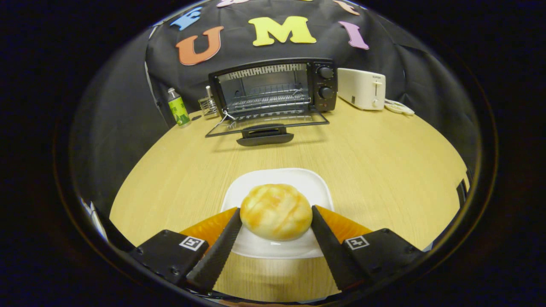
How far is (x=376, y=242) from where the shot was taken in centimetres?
5.4

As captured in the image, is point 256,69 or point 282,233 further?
point 256,69

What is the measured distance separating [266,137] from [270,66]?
21.2 cm

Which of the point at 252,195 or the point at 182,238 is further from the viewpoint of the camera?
the point at 252,195

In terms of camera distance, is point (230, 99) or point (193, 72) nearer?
point (230, 99)

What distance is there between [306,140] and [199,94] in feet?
2.29

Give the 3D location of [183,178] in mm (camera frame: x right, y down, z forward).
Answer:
(-182, 43, 227)

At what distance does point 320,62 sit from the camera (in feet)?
0.81

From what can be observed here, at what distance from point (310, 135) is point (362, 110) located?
0.937 feet

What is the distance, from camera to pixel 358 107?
0.38 m

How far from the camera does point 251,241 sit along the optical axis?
0.12 m

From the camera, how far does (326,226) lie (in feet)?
0.32

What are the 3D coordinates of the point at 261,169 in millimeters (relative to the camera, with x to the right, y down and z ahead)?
(-24, 19, 223)

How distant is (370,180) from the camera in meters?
0.17

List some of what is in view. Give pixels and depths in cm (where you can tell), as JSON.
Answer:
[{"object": "round golden bun", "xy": [276, 216], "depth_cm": 11.1}, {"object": "black toaster oven", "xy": [273, 87], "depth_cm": 48.6}, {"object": "green-labelled bottle", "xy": [178, 108], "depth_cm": 41.3}, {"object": "coiled cord", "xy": [399, 106]}, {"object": "white square plate", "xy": [277, 177], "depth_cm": 20.2}, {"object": "small metal rack", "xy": [207, 104], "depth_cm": 43.7}]

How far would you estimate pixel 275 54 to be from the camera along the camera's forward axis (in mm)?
509

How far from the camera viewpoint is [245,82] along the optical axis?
1.540ft

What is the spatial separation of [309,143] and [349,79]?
1.109 ft
